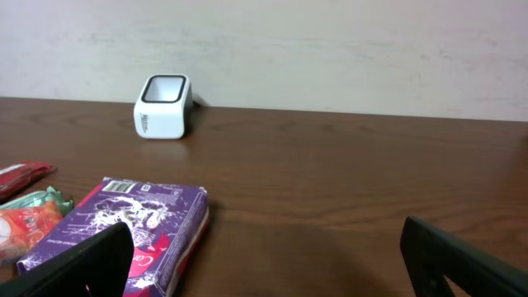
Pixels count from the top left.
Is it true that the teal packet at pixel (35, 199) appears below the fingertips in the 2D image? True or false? False.
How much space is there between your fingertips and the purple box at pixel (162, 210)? My estimate: 185 millimeters.
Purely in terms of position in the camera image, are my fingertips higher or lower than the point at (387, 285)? In the camera image, the fingertips appear higher than the point at (387, 285).
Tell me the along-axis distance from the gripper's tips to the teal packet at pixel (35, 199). 175 millimeters.
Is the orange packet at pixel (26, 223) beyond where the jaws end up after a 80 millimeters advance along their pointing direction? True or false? True.
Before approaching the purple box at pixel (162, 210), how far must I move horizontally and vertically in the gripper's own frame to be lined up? In the gripper's frame, pointing the fingers straight at the purple box at pixel (162, 210) calls for a shift of 95 millimeters left and 88 millimeters down.
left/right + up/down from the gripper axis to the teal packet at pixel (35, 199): To center the teal packet at pixel (35, 199) on the tool axis, the gripper moves 257 millimeters left and 107 millimeters down.
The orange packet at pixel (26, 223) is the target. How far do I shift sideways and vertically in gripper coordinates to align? The gripper should go 223 millimeters left and 98 millimeters down.
